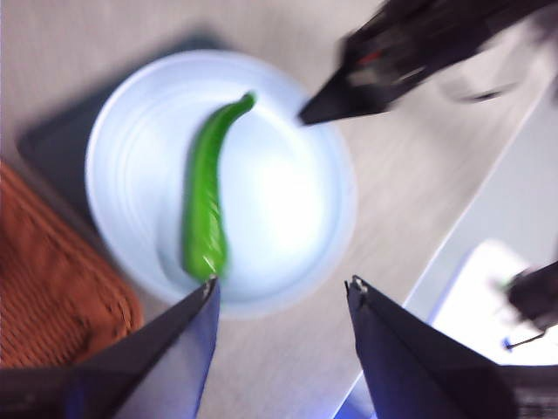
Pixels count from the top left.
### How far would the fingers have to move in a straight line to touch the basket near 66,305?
11.1 inches

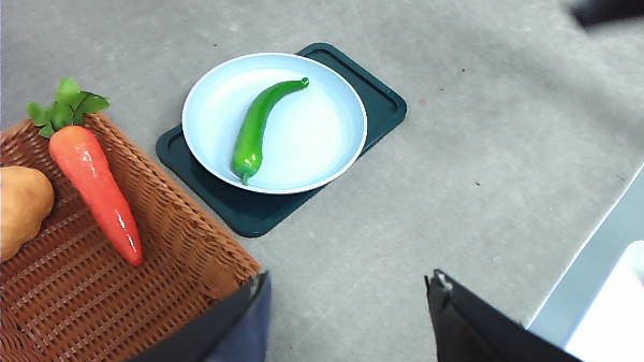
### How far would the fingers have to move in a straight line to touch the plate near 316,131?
17.6 inches

